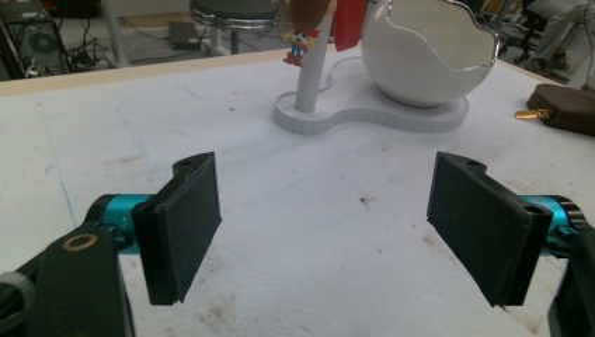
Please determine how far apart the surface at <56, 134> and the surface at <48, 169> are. 4.3 cm
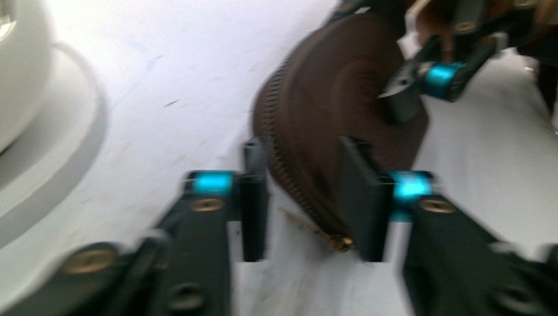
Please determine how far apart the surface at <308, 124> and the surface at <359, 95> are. 3.4 cm
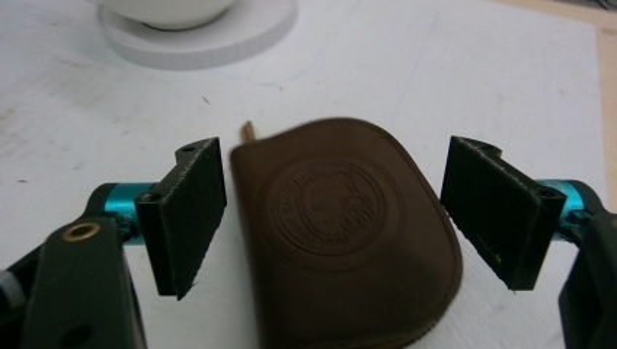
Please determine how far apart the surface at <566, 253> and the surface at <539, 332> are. 3.7 cm
